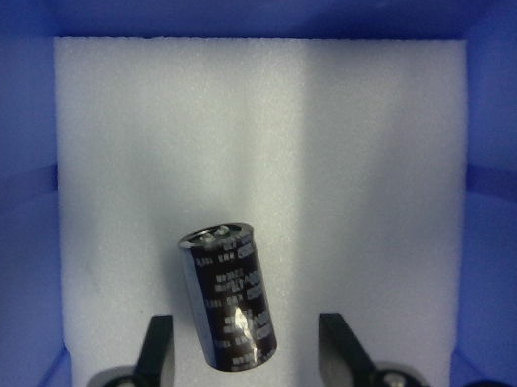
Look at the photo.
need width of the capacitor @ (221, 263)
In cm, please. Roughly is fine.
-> 3 cm
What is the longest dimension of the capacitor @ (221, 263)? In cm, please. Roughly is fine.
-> 6 cm
